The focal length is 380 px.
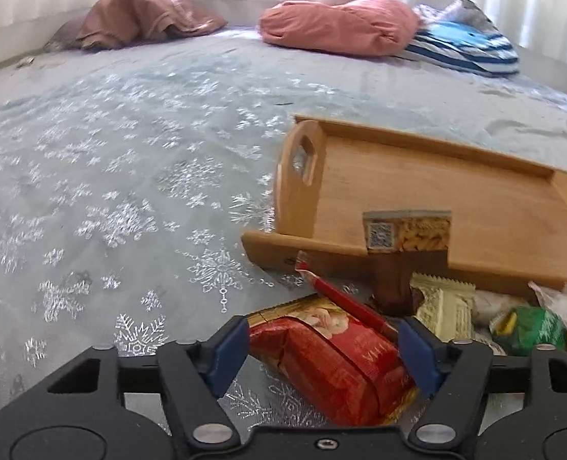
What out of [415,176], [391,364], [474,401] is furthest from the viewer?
[415,176]

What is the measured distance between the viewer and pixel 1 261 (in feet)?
0.737

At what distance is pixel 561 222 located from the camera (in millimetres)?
321

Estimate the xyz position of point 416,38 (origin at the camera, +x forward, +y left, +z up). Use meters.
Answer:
(1.189, -0.461, 0.696)

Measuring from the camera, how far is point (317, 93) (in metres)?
0.590

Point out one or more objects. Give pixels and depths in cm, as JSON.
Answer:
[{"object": "red snack bag", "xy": [334, 359], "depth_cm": 15.2}, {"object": "small brown packet", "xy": [406, 242], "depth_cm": 21.5}, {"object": "bedspread", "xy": [89, 195], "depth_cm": 30.5}]

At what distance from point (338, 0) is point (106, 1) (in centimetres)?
98.9

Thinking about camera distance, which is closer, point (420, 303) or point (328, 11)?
point (420, 303)

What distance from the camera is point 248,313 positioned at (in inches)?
8.30

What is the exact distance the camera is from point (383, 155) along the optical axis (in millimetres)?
406

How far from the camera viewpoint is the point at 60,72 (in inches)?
30.63

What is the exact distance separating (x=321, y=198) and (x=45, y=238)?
0.228 meters

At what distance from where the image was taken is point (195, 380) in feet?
0.264

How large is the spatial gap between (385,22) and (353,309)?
113.4 cm

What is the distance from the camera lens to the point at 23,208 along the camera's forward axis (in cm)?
28.3

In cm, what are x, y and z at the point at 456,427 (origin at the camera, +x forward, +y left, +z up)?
(5.7, -3.1, -3.6)

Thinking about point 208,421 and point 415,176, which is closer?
point 208,421

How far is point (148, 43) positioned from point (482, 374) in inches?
52.28
